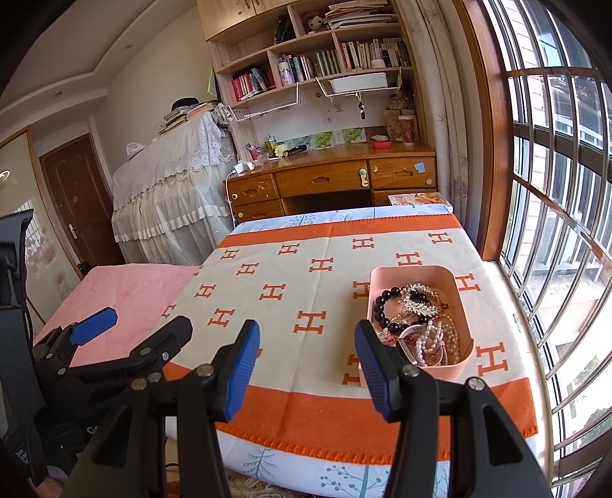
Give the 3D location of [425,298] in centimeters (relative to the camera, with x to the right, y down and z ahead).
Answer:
(17.8, 5.2, 31.6)

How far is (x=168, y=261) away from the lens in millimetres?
1658

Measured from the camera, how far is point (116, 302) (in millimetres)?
821

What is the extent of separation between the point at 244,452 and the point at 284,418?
6.6cm

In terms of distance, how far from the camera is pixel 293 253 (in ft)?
1.762

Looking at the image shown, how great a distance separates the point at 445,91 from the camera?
0.667 meters

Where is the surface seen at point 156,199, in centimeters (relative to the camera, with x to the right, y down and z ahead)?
(-110.7, -47.8, 142.3)

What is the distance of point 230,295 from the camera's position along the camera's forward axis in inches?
17.97

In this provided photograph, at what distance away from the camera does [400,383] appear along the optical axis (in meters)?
0.072

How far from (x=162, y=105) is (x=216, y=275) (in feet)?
6.457

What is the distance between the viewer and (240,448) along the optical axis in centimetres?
20.4

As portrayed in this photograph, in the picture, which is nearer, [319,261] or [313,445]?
[313,445]

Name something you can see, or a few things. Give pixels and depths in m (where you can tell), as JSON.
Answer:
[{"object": "pink tray", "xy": [413, 274], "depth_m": 0.338}, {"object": "barred window", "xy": [554, 230]}]

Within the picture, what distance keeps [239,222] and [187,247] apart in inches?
19.12

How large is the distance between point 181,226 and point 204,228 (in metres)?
0.213

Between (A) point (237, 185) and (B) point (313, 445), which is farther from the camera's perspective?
(A) point (237, 185)

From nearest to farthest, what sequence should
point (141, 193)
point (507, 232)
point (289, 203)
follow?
point (507, 232) < point (289, 203) < point (141, 193)

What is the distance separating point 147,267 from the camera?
3.371ft
